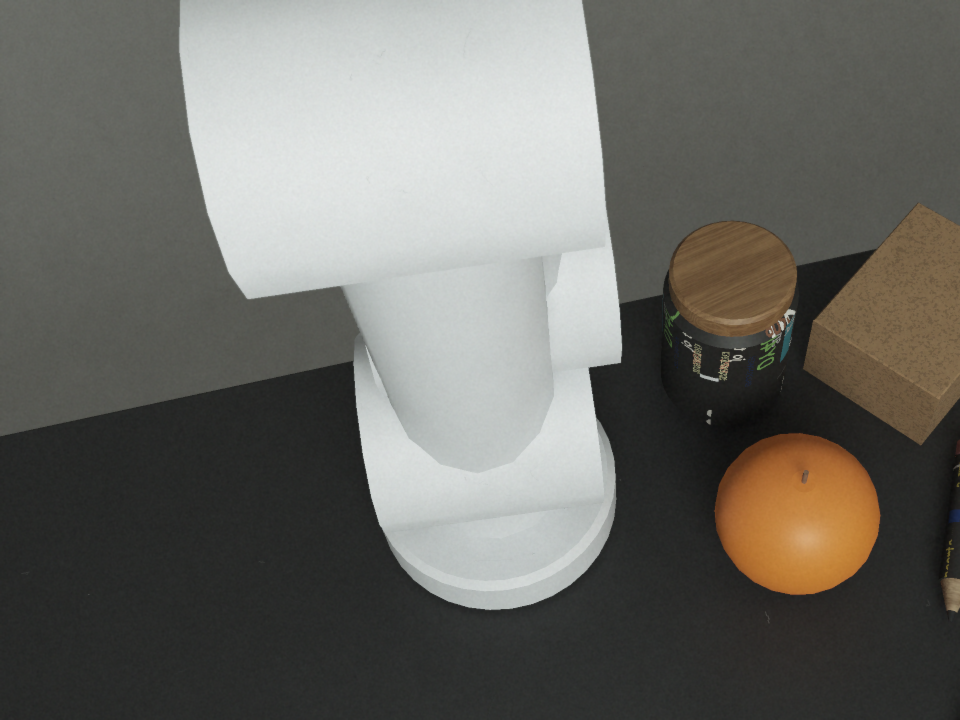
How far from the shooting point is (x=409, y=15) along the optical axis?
13.93 inches

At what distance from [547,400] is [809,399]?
0.722 ft

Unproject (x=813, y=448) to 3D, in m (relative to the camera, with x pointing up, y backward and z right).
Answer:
(-0.043, -0.661, 0.164)

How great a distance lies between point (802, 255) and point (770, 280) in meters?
1.04

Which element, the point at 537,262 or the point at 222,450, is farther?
the point at 222,450

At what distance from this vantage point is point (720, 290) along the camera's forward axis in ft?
2.19

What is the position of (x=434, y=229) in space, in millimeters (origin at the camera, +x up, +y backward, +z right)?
(36, -372, -13)

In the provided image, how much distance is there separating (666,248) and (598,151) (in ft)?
4.45

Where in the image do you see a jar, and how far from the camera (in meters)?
[727, 322], 0.659 meters

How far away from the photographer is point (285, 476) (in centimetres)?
76.2

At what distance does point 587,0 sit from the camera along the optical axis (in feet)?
6.32

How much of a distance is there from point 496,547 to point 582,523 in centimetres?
4.6

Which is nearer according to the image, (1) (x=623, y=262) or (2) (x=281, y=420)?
(2) (x=281, y=420)

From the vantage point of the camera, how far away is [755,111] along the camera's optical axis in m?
1.79

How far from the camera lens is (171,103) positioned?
190.8 cm

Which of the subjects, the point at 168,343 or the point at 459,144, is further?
the point at 168,343

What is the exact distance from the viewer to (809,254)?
5.479ft

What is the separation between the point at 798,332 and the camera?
0.78 metres
